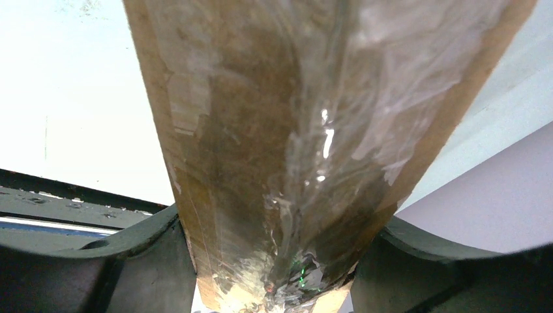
### What is the depth value of the surface at [370, 214]? No need to be exact.
It's 8 cm away.

### Estimate how far from the lens the surface at [417, 259] is. No need to be exact.
Roughly 6 cm.

### quick q: the surface at [17, 180] farther from cam than the surface at [520, 106]? Yes or no?
No

